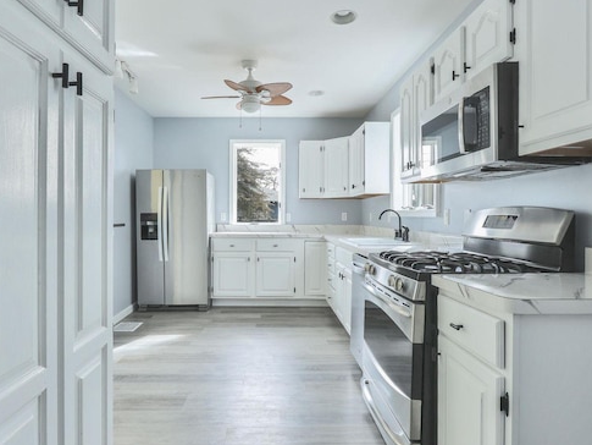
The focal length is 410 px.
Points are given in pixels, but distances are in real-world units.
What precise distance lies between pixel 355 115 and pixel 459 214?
3095 mm

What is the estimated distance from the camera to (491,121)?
1792 mm

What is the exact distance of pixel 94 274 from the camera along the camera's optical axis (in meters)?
1.17

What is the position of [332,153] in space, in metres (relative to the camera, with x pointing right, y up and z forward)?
(0.46, 0.87, 5.30)

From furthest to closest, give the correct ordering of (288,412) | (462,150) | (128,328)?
1. (128,328)
2. (288,412)
3. (462,150)

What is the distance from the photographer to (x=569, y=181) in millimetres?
1830

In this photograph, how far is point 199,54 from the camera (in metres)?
3.53

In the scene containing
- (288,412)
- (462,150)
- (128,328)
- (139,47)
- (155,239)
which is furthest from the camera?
(155,239)

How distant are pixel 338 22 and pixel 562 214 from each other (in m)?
1.99

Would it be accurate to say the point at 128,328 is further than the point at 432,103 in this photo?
Yes

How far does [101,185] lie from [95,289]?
0.31 meters

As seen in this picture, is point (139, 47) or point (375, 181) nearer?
point (139, 47)

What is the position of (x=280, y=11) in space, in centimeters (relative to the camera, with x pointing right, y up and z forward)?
(-11, 142, 282)

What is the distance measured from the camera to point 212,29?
308 cm

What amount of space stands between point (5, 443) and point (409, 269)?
1.47 meters

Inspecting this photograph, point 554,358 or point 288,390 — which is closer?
point 554,358

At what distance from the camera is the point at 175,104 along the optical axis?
5.00 meters

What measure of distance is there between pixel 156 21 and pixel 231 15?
21.4 inches

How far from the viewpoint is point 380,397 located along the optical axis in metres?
2.13

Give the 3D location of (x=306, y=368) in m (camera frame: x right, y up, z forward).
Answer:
(0.08, -1.08, 3.04)

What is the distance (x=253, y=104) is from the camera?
3.80 metres

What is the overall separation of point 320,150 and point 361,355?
128 inches

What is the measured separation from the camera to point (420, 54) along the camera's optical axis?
3.53 meters
